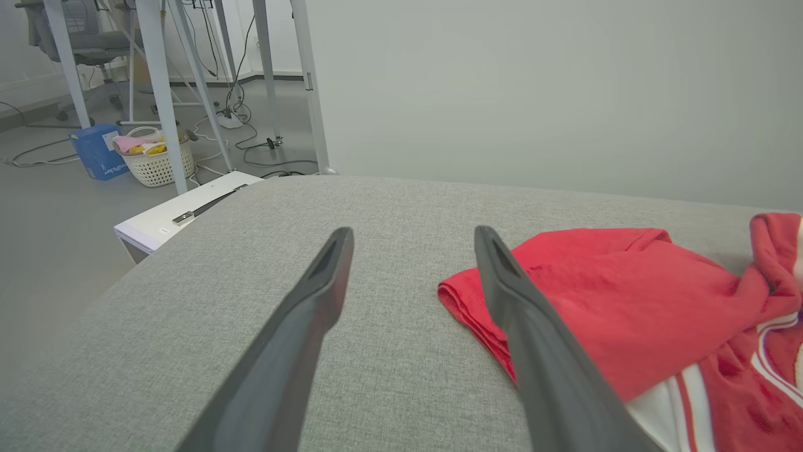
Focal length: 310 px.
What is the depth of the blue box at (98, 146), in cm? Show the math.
Real span ≈ 21.0 cm
Edges: (92, 127), (109, 178)
Span in pixels = √((109 − 92)² + (178 − 127)²) = 54 px
Distance = focal length × real span ÷ span in pixels = 310 × 21.0 ÷ 54 = 120.6 cm
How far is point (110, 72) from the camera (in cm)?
189.0
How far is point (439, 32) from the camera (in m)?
0.527
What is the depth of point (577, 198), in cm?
38.4
